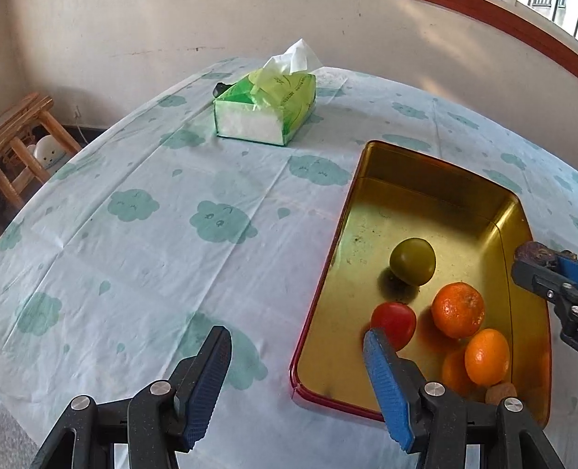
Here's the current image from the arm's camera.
Using depth, how far is point (x=94, y=213) from point (x=274, y=172), in centimeters? Tell me briefly.
About 20.3 centimeters, straight-line.
Please verify whether the lens is less than 10 centimeters from point (x=307, y=434). Return a boolean.
false
Can you tell how far point (x=274, y=172) is from the camera, in centimeters? Tell me briefly.
I'd say 29.9 centimeters.
